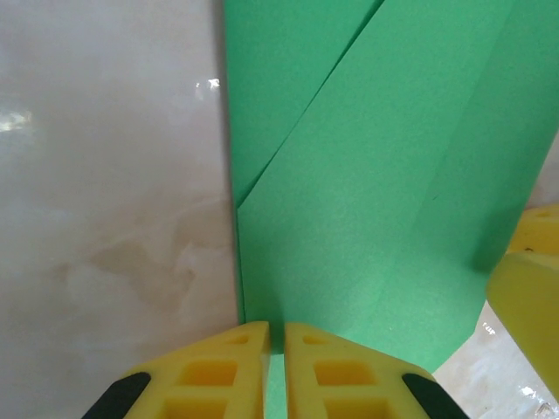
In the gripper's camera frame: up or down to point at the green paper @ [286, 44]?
up
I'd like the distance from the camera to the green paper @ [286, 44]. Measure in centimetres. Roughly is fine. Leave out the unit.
7
